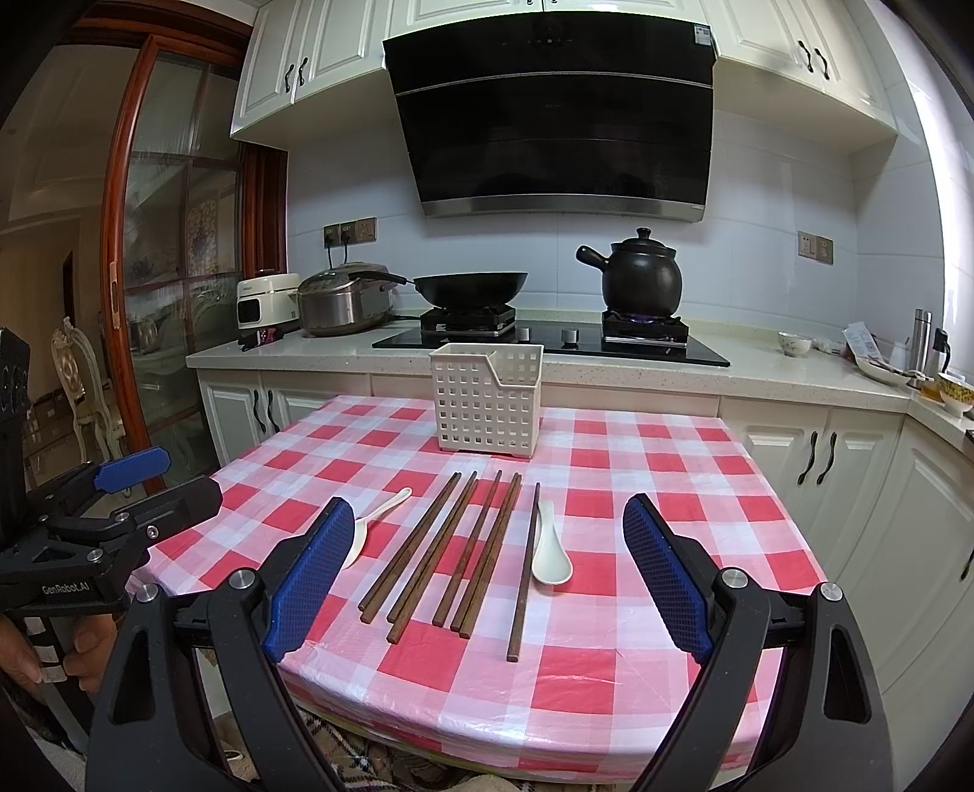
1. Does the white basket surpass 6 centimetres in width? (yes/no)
Yes
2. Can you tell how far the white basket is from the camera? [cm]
Roughly 50 centimetres
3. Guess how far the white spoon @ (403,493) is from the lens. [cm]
Roughly 44 centimetres
